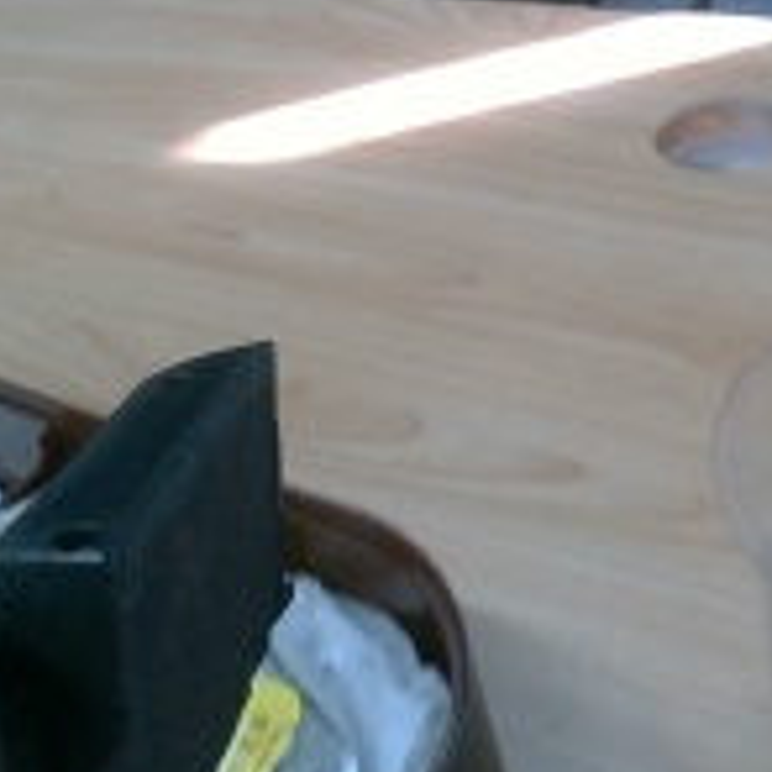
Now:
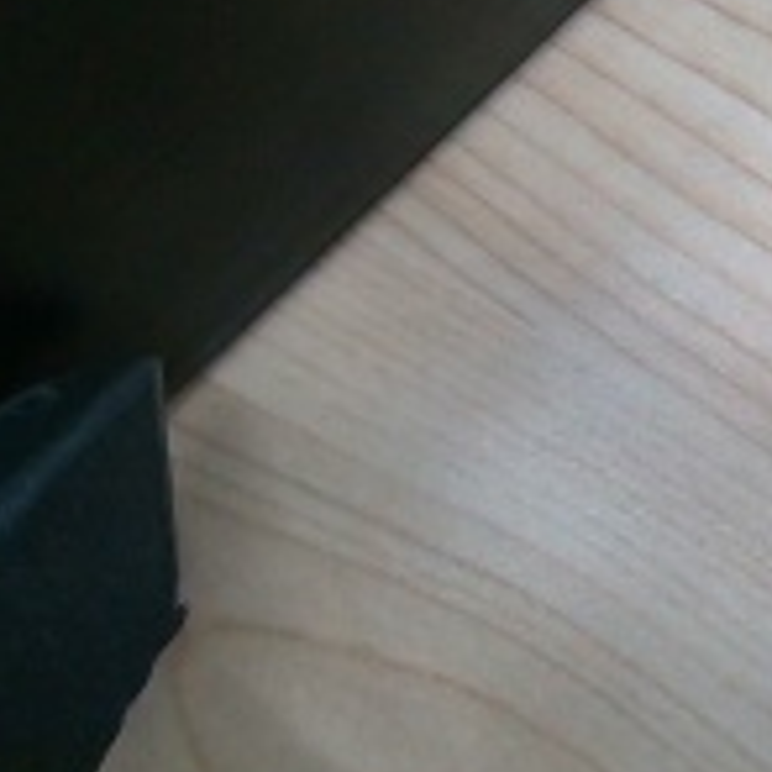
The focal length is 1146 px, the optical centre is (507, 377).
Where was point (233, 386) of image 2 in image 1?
out of view
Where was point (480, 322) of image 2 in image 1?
out of view
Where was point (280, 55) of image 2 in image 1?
out of view
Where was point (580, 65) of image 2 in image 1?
out of view
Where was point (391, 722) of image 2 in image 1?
out of view
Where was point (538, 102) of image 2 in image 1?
out of view
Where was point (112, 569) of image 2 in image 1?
on the gripper
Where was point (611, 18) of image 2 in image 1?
out of view
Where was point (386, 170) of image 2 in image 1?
out of view
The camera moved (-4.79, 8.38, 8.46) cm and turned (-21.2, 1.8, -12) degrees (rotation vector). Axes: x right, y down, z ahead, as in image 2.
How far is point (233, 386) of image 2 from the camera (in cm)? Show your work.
Same point in image 1: out of view, so can't triangulate
Estimated depth ≈ 11.1 cm
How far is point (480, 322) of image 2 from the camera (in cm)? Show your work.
Same point in image 1: out of view, so can't triangulate
Estimated depth ≈ 11.4 cm
